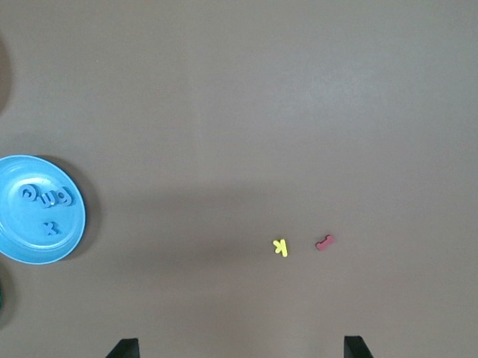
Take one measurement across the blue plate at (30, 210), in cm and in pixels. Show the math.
Real size ≈ 19.6 cm
Edge pixels: (30, 156), (30, 263)
Size in pixels = 263 - 156 = 107 px
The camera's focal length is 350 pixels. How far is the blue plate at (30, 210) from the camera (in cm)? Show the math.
Depth = focal length * real size / size in pixels = 350 * 19.6 / 107 = 64.1 cm
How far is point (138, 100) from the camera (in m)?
0.588
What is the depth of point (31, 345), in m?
0.703
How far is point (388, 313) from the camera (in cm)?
67.1
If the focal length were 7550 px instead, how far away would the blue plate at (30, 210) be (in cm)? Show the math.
Depth = focal length * real size / size in pixels = 7550 * 19.6 / 107 = 1383.0 cm
